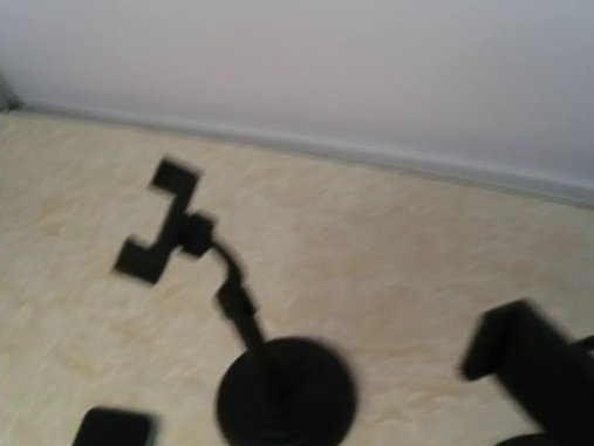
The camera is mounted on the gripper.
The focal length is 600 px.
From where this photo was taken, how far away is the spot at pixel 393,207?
59.0 centimetres
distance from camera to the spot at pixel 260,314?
53.1 centimetres
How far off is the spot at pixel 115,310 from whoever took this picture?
57.0 centimetres
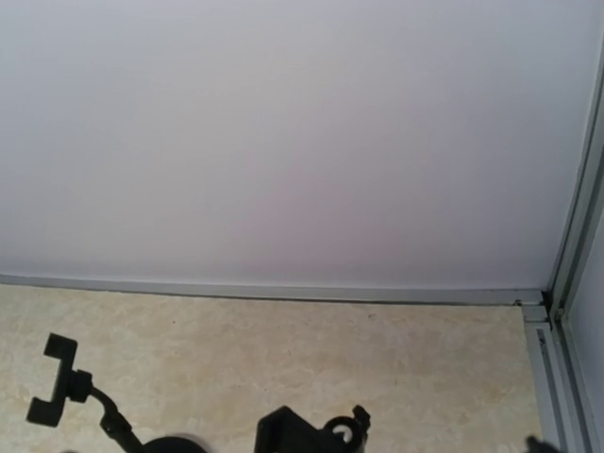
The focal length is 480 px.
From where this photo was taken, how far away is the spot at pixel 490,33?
43.4 centimetres
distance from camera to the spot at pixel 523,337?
56.4 centimetres
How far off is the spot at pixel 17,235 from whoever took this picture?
75.3 centimetres
